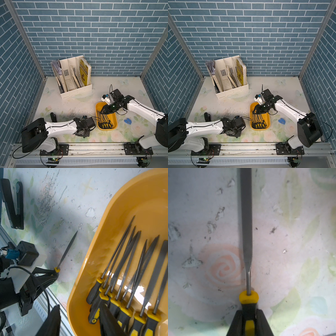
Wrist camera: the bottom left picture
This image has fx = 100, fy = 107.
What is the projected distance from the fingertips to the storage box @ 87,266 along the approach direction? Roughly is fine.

7 centimetres along the approach axis.

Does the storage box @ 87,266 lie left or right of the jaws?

Right for the storage box @ 87,266.

